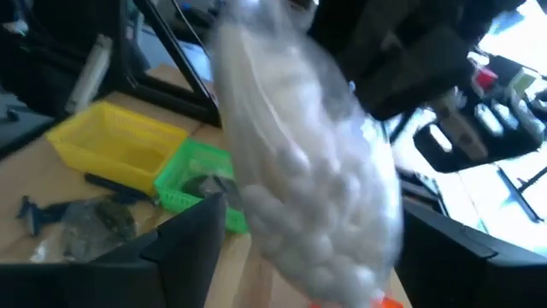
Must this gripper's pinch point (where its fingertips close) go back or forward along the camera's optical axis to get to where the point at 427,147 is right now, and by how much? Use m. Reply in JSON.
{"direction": "forward", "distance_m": 0.064}

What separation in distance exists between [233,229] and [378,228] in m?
0.339

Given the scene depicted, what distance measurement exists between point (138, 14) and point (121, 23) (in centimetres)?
3.7

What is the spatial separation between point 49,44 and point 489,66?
2532 mm

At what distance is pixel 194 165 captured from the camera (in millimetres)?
453

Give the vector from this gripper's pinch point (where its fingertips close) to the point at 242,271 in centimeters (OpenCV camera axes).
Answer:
(-5.9, 13.6, 25.1)

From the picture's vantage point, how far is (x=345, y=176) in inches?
3.09

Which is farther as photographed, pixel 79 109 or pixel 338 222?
pixel 79 109

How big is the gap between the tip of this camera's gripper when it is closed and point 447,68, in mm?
89

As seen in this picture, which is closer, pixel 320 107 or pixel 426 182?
pixel 320 107

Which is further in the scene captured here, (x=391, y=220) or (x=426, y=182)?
(x=426, y=182)

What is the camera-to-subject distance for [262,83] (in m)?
0.077

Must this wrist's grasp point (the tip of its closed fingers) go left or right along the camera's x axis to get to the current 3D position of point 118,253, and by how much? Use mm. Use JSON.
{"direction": "left", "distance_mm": 46}

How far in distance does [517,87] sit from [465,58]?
242.2 centimetres

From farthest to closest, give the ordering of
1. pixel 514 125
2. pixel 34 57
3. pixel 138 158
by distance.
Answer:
pixel 34 57, pixel 138 158, pixel 514 125

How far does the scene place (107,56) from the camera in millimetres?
505

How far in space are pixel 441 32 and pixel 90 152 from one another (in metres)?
0.406

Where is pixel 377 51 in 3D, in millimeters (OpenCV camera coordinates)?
(43, -44, 119)

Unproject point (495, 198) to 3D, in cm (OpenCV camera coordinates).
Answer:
(199.3, 42.1, 251.5)

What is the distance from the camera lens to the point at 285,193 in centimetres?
7.6

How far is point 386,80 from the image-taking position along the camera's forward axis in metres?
0.119

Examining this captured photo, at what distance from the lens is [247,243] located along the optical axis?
39.4 centimetres

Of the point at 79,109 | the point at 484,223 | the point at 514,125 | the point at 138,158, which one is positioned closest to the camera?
the point at 514,125

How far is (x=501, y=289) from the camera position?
0.053 m

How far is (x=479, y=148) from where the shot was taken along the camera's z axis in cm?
15.4

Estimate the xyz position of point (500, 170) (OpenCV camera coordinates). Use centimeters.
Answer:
(244.1, 19.2, 300.9)

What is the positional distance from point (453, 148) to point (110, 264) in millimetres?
184
